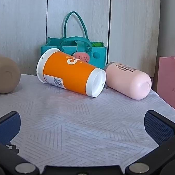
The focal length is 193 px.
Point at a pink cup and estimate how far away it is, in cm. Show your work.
Position in the image: (128, 79)
Opposite edges: (121, 93), (132, 67)
Span in pixels = √((132 - 121)² + (93 - 67)²) = 28 px
Physical span ≈ 5.7 cm
Depth = focal length × physical span / span in pixels = 193 × 5.7 / 28 = 39.3 cm
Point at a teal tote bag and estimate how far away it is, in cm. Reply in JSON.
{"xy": [76, 47], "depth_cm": 83.7}
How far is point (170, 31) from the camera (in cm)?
104.1
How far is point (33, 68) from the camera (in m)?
1.007
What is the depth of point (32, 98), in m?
0.351
